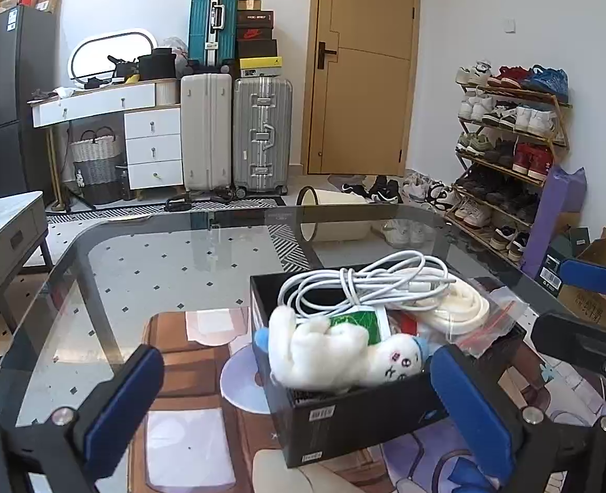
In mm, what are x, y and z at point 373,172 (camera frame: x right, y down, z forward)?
(600, -637, 2641)

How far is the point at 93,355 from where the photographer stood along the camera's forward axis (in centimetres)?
23.3

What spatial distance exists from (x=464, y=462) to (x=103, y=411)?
223 millimetres

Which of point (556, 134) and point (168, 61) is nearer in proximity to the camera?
point (556, 134)

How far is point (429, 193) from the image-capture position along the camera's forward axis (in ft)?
6.674

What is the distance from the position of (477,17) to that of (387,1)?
77.4 centimetres

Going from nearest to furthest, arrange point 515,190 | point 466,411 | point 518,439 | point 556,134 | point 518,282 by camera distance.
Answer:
point 518,439 < point 466,411 < point 518,282 < point 556,134 < point 515,190

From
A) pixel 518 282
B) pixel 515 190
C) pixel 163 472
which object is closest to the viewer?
pixel 163 472

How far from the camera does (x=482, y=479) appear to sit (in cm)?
14.9

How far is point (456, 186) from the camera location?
1.814 m

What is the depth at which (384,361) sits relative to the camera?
0.156 metres

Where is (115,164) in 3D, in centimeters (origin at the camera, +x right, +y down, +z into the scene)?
(-115.7, -51.2, 168.7)

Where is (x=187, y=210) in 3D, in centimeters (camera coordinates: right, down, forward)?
(-65.8, -21.0, 173.6)

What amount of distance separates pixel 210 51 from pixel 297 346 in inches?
73.85

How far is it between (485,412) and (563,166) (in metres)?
1.773

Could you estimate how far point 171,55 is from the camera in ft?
5.008

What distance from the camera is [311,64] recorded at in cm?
209.0

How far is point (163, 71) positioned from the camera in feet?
5.033

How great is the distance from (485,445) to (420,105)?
272.5cm

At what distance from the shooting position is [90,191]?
1.718m

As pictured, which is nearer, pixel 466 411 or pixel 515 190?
pixel 466 411

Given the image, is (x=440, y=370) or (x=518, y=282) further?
(x=518, y=282)

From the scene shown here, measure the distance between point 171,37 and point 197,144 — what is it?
820mm
